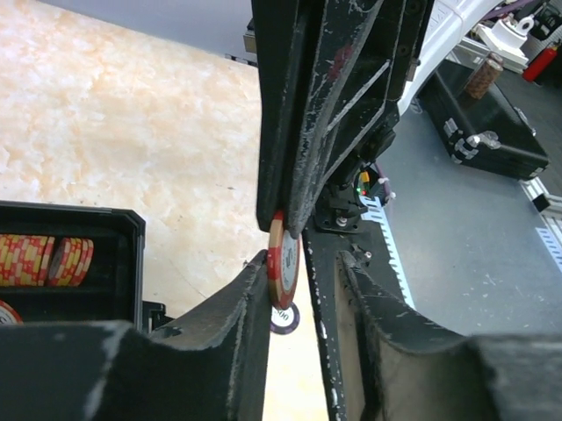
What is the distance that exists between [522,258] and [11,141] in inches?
27.76

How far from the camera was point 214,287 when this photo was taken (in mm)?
373

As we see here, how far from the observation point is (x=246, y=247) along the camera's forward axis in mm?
414

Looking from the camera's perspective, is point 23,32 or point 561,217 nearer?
point 23,32

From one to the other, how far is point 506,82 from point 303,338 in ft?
14.828

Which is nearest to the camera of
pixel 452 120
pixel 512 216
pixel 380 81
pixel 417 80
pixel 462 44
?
pixel 380 81

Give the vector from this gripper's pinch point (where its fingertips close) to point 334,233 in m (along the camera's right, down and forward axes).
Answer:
(0.057, 0.009, 0.317)

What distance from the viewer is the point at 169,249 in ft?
1.249

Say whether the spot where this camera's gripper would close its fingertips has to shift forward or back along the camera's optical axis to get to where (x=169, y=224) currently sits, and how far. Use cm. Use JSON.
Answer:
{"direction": "forward", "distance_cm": 24.8}

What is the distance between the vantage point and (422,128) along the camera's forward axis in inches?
28.92

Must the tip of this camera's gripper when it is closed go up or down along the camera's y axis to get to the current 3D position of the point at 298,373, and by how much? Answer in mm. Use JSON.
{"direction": "down", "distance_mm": 131}

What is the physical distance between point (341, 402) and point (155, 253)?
22.2 cm

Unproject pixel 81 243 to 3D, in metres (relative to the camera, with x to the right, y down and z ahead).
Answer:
(-0.156, 0.026, 0.305)

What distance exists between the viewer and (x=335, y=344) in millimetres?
378

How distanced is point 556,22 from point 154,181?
5068 millimetres

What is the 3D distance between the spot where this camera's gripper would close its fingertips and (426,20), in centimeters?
10.8

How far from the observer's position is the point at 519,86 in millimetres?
3983

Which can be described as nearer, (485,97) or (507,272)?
(507,272)

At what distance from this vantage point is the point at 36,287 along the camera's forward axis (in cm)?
29.1

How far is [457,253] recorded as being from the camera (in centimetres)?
53.7

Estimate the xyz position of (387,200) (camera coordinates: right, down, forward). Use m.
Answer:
(0.155, -0.015, 0.541)

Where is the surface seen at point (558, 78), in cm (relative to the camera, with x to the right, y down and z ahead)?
(325.1, -154.7, 419.7)

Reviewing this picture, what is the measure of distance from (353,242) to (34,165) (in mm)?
353

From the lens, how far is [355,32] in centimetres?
11.2

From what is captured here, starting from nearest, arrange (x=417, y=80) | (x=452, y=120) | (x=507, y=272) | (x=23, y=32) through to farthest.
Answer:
(x=417, y=80)
(x=23, y=32)
(x=507, y=272)
(x=452, y=120)

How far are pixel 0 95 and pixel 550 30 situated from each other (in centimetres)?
515.1

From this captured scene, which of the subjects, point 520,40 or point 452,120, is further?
point 520,40
